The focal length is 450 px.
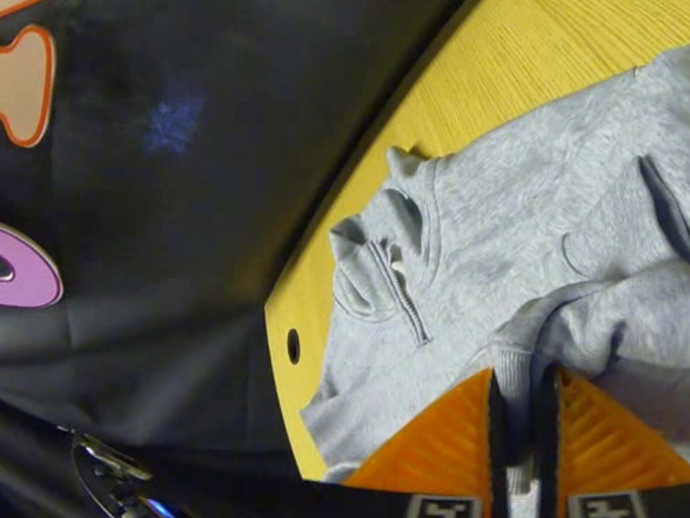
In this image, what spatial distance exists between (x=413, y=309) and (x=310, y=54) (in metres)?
0.243

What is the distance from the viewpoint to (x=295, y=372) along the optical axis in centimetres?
60.5

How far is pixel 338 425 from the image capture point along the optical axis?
41.0cm

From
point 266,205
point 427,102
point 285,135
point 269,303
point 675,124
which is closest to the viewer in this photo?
point 675,124

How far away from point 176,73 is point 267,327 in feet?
1.599

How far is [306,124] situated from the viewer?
1.312 feet

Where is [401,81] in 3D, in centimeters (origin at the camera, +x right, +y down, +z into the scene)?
(4.5, -18.8, 38.7)

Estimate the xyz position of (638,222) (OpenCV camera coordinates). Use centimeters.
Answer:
(11.2, -1.3, 14.2)

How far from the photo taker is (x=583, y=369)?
0.125 metres

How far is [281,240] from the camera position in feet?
1.815

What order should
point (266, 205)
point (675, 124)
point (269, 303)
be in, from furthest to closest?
point (269, 303), point (266, 205), point (675, 124)

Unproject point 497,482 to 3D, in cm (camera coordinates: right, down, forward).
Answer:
(2.7, 5.8, 8.4)

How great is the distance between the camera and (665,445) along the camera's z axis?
0.257 feet

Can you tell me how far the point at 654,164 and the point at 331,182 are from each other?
0.380 metres

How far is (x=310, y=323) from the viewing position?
553 mm

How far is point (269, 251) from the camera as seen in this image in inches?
22.14

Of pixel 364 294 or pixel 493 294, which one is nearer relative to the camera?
pixel 493 294

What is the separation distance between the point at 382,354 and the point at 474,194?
172 millimetres

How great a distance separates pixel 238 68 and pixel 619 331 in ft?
1.122

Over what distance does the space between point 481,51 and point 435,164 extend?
122 mm

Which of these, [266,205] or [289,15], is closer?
[289,15]

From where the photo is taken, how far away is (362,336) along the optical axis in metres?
0.381

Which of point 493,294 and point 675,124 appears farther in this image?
point 493,294
